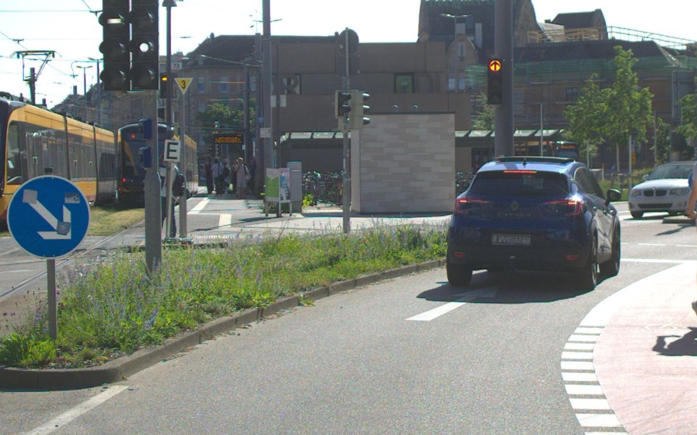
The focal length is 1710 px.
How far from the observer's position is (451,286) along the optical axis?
822 inches

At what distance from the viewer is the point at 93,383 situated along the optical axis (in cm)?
1178

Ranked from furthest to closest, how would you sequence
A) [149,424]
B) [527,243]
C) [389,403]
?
[527,243]
[389,403]
[149,424]

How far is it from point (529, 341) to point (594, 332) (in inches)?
47.7

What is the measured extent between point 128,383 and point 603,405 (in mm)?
3249

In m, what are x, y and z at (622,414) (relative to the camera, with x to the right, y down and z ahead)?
(1.72, 1.23, 10.79)

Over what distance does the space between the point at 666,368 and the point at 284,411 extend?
3.80 m

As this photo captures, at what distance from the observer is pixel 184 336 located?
13875 millimetres

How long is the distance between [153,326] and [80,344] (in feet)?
2.52

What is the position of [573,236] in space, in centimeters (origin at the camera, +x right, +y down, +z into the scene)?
(265, 22, 2020)

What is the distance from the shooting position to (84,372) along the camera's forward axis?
11.8 metres

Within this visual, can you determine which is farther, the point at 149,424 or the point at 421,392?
the point at 421,392

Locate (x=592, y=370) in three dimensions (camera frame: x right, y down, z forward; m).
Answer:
(1.84, 1.15, 12.92)

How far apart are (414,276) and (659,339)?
23.6 feet

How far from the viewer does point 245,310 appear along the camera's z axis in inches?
637

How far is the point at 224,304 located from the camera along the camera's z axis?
15917 mm

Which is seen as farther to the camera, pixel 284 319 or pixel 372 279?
pixel 372 279

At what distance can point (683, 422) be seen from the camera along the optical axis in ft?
33.8

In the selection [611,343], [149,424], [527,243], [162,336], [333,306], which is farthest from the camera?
[527,243]

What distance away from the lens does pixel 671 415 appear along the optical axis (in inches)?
422

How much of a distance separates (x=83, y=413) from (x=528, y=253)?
34.4ft

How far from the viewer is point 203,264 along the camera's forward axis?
19.1 metres

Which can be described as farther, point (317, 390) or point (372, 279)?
point (372, 279)
